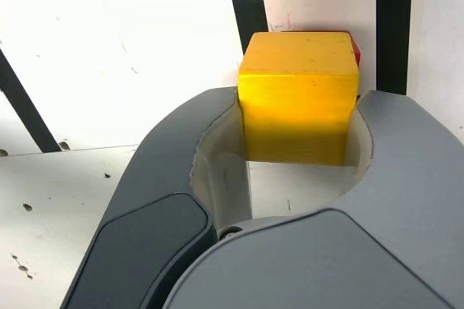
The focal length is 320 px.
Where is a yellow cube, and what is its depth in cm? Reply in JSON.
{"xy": [300, 96], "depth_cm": 10.6}
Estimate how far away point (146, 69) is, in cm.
21.7
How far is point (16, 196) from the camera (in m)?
0.307
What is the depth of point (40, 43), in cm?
21.8
